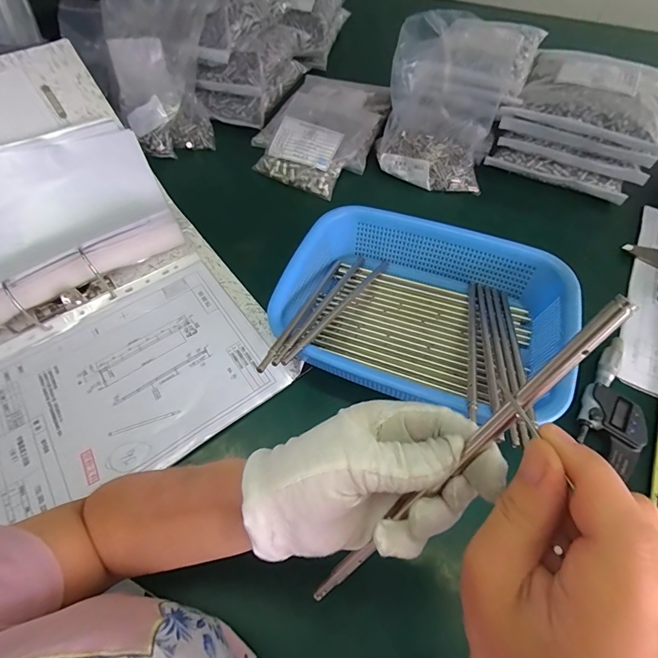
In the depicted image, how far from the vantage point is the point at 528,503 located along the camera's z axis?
0.454ft

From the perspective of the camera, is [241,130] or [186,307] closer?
[186,307]

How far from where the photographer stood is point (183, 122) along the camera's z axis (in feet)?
2.035

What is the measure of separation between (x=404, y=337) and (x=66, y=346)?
1.240 ft

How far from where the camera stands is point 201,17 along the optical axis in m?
0.572

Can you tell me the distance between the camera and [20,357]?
430 millimetres

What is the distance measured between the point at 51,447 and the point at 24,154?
36.0cm

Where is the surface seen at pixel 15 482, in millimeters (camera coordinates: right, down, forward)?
(-286, 139, 364)

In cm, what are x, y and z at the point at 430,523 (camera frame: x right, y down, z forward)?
(4.6, 8.8, 18.1)

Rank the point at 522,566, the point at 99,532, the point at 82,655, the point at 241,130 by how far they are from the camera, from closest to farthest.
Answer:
the point at 522,566 → the point at 82,655 → the point at 99,532 → the point at 241,130

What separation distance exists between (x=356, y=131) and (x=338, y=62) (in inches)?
16.99

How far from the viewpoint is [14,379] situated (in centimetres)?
41.9

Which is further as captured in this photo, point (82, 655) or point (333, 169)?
point (333, 169)

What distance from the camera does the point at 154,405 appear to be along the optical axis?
0.408 metres

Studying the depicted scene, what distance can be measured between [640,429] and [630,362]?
85 millimetres

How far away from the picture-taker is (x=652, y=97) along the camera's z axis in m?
0.489

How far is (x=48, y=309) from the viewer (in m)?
0.466

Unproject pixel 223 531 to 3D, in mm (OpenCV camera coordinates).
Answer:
(-59, 113, 224)

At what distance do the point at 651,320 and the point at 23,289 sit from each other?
2.291 feet

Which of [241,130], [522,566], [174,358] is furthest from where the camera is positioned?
[241,130]

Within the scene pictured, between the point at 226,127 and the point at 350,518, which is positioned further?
the point at 226,127

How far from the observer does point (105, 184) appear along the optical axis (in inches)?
20.95

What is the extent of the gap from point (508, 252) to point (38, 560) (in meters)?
0.470
